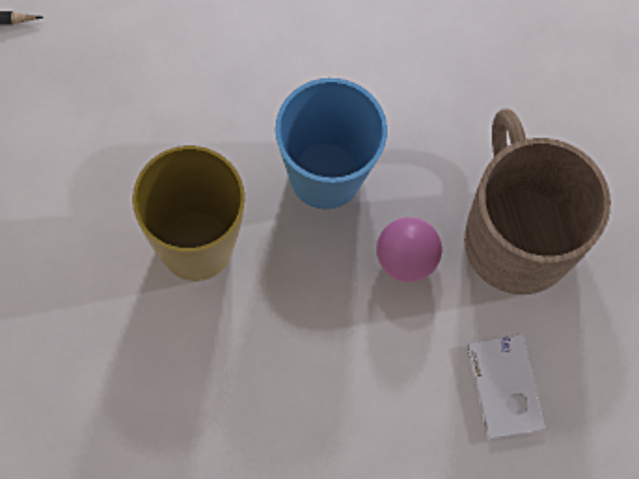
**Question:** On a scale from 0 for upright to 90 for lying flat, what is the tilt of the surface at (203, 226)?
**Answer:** About 89 deg.

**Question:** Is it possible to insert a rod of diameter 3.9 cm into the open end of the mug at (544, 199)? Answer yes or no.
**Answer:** Yes.

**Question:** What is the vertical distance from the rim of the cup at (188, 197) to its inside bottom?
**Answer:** About 9.5 cm.

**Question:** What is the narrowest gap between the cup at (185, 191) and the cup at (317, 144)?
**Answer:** About 3.3 cm.

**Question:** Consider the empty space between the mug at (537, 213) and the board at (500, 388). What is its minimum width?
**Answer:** About 2.8 cm.

